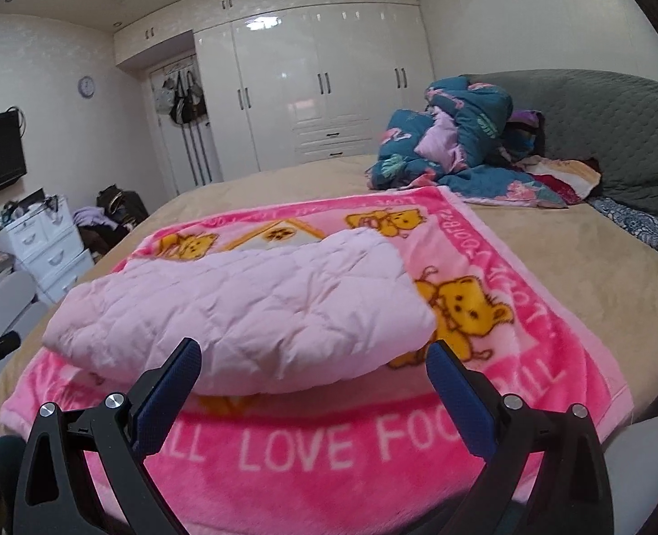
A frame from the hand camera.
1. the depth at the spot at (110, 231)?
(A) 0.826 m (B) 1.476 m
(B)
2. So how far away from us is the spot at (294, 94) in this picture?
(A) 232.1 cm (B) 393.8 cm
(A)
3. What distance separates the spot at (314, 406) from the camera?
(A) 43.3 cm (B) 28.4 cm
(B)
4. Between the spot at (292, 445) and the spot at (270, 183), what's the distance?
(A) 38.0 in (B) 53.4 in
(B)
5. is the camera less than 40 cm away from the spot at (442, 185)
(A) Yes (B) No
(B)
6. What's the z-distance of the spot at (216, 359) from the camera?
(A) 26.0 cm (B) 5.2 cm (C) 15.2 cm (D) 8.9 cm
(A)
